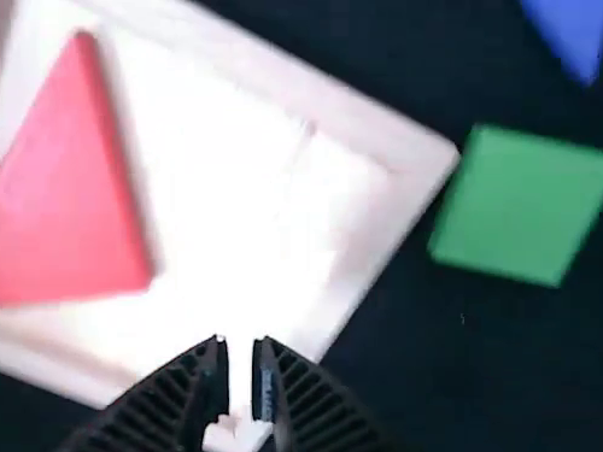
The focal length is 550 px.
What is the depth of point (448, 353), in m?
0.173
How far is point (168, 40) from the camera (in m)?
0.132
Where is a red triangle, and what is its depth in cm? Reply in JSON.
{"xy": [54, 205], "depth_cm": 15.1}
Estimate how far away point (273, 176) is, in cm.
14.9
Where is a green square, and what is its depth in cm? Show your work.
Pixel: (524, 205)
Endpoints: (448, 189), (593, 224)
Apparent size = sqrt((593 - 448)^2 + (224 - 189)^2) = 149 px
True size ≈ 3.8 cm
Depth = focal length * true size / apparent size = 550 * 3.8 / 149 = 14.0 cm
